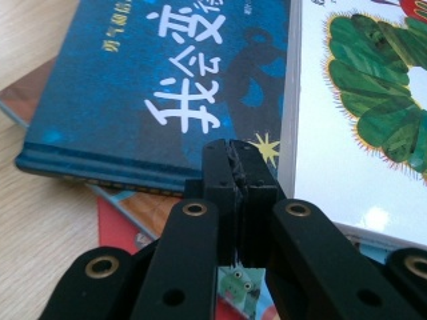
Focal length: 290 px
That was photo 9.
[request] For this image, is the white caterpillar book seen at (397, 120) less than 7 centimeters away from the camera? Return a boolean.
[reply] False
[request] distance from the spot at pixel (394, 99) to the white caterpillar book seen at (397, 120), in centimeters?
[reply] Around 1.3 centimeters.
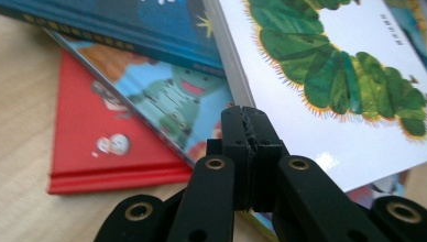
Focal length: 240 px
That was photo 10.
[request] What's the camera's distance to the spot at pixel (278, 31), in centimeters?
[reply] Around 11.3 centimeters.
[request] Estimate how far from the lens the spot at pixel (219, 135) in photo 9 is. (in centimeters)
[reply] Around 13.0 centimeters.
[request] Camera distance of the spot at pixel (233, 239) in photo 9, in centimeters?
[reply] Around 7.9 centimeters.
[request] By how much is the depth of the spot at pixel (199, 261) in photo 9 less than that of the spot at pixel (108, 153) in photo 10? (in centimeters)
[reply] 5.4 centimeters.
